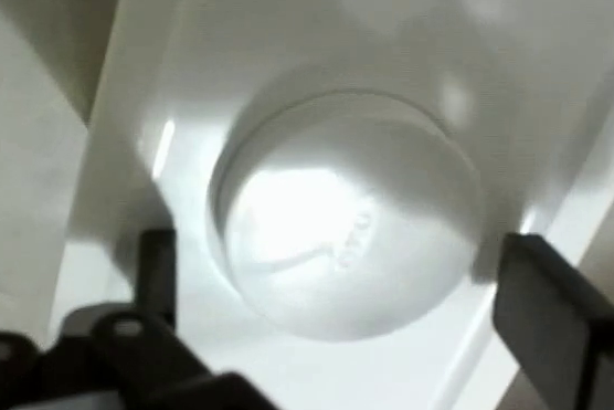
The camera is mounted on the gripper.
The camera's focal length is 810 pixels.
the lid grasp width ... 52 mm
